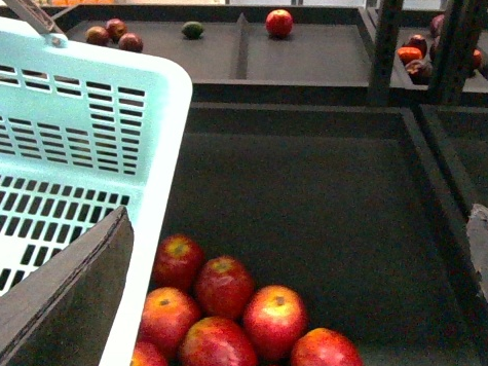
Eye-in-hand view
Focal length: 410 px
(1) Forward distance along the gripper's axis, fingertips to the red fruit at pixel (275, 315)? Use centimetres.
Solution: 22.5
